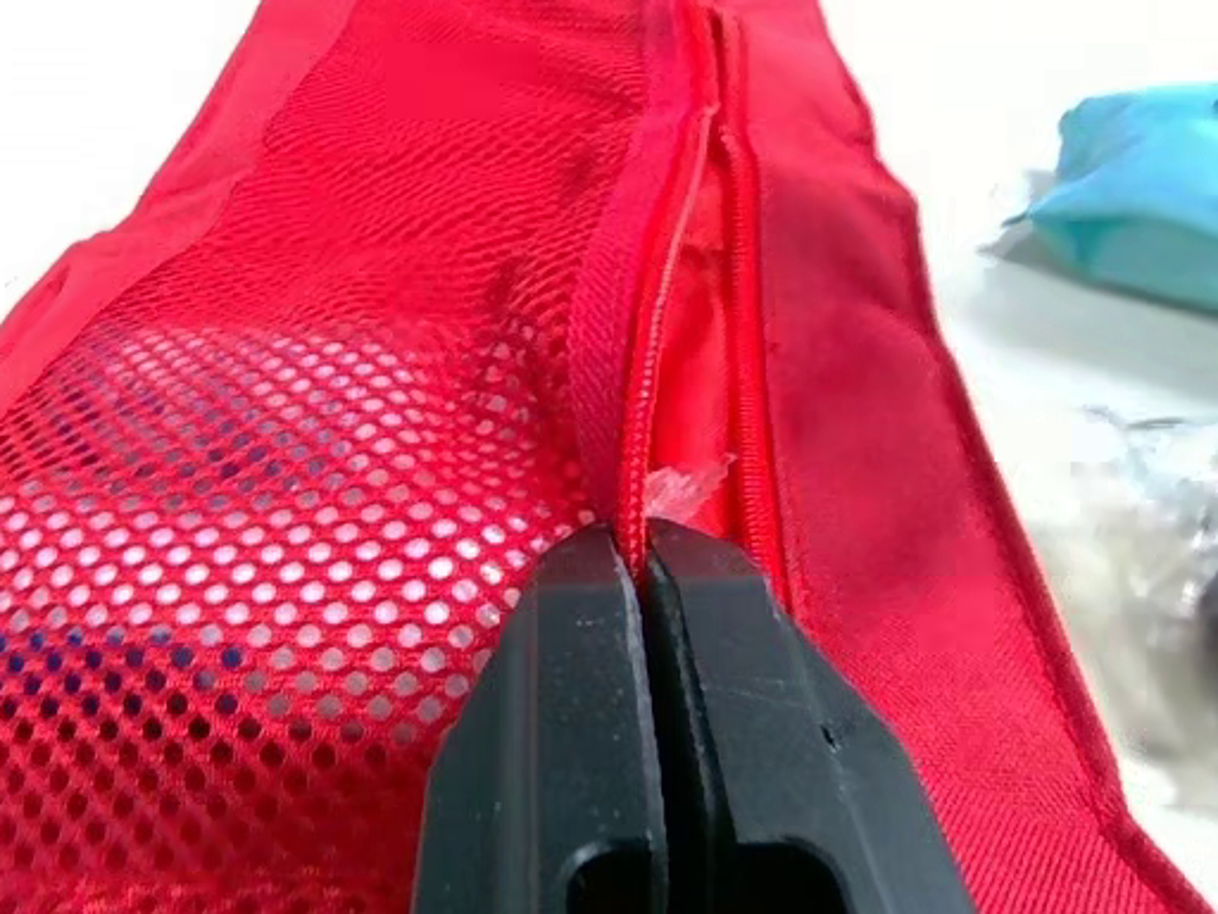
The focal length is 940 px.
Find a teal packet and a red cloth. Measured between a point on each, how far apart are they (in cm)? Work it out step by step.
Teal packet: pixel (1173, 198), depth ≈ 17.6 cm
Red cloth: pixel (498, 241), depth ≈ 14.8 cm
Gap across the image ≈ 12.8 cm
Depth gap = 17.6 - 14.8 = 2.8 cm
Straight-line distance = √(gap across the image² + depth gap²) = √(12.8² + 2.8²) = 13.1 cm
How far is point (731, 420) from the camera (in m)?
0.137
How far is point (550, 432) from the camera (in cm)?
12.0
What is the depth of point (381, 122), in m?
0.182
